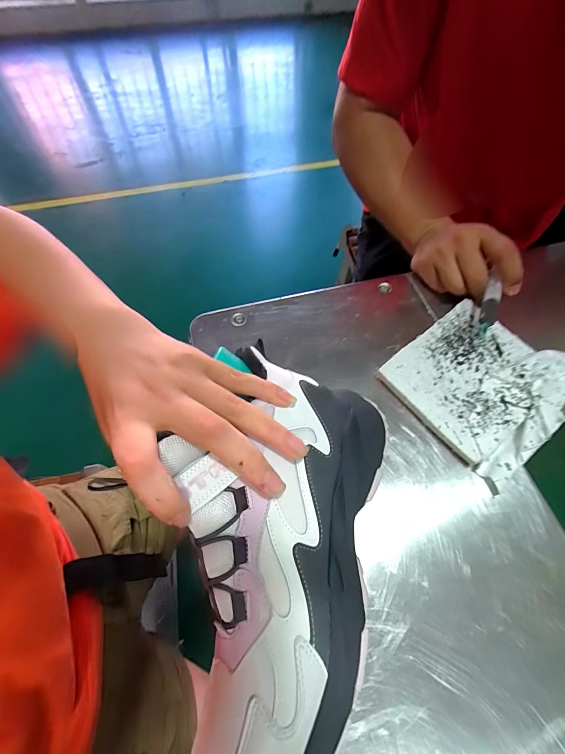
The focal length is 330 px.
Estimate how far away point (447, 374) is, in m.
0.346
